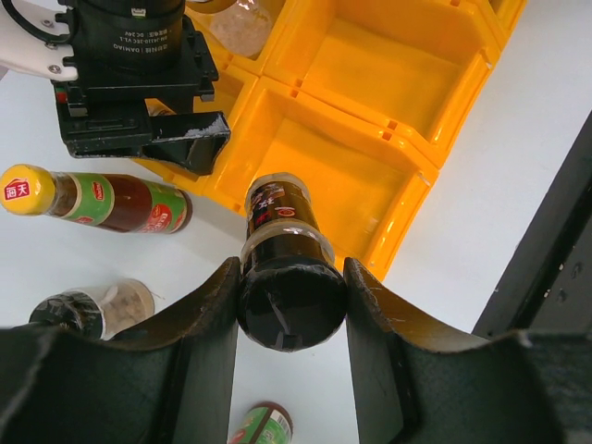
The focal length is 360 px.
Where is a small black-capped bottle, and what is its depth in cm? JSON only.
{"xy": [292, 304], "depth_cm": 12.6}
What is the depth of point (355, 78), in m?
0.38
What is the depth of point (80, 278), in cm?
42.9
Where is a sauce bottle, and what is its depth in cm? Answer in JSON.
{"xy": [116, 203], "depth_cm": 28.7}
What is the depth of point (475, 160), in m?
0.36
